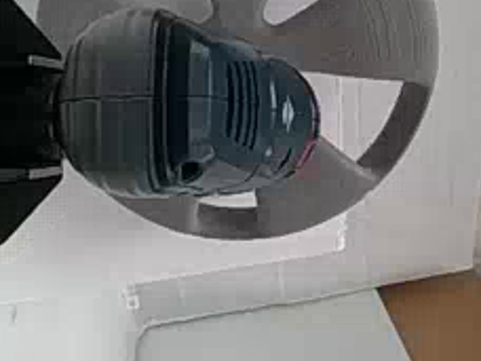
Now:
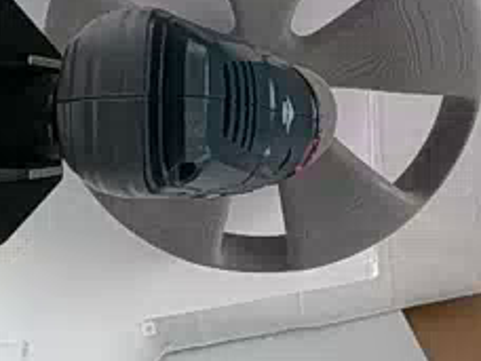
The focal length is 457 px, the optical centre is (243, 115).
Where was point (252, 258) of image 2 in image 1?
[226, 224]
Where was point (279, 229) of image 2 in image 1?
[251, 201]
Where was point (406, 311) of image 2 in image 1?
[379, 289]
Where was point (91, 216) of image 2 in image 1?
[78, 188]
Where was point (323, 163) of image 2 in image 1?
hidden
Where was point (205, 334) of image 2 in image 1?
[187, 310]
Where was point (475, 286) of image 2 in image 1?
[446, 266]
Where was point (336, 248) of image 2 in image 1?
[302, 217]
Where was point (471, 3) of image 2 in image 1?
out of view
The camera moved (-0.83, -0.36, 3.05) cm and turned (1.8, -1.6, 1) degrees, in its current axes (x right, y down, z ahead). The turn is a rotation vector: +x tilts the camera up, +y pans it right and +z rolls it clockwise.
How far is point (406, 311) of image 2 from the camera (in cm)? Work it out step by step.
Match in image 1: (379, 289)
Lens distortion: small
Without the rotation = (379, 289) rotated by (-1.8, 1.6, -1) degrees = (398, 305)
Parallax in x = 398 − 406 = -8 px, too small to triangulate
Depth by eye ≈ 123.8 cm
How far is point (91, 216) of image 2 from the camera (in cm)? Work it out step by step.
Match in image 1: (78, 188)
Lens distortion: small
Without the rotation = (78, 188) rotated by (-1.8, 1.6, -1) degrees = (93, 205)
Parallax in y = 205 − 216 = -11 px
Pixels from centre = 205 − 115 = 90 px
Depth = (focal length × move down − pixels from centre × move ahead) / parallax = (457 × (-0.36) − 90 × 3.05) / (-11) = (-164.52 − 274.5) / (-11) = -439.02 / (-11) = 39.9 cm
